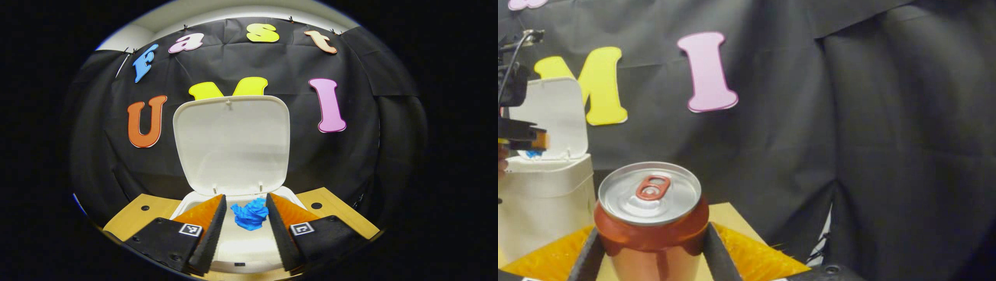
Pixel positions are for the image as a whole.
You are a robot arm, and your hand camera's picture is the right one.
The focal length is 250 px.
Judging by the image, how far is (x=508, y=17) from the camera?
0.53 metres

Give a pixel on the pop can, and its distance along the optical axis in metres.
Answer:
(652, 239), 0.100 metres

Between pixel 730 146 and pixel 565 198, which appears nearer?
pixel 565 198

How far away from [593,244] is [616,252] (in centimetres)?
1.3

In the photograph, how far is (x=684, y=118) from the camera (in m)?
0.76

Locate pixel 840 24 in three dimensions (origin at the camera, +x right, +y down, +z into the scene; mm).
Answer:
(345, -398, 675)

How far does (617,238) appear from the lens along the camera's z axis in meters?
0.10

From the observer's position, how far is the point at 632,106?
72.7 centimetres

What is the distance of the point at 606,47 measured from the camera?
68.8cm

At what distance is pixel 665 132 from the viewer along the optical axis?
0.75 metres

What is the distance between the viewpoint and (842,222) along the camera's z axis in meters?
0.86

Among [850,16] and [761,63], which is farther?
[761,63]

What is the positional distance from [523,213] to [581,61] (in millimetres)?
668

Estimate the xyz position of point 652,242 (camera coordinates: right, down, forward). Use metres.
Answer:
(-0.040, 0.056, 0.100)

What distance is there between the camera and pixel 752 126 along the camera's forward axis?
818 mm

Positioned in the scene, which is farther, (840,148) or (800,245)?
(800,245)

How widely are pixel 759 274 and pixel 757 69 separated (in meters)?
0.79

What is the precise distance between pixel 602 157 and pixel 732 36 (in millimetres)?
647
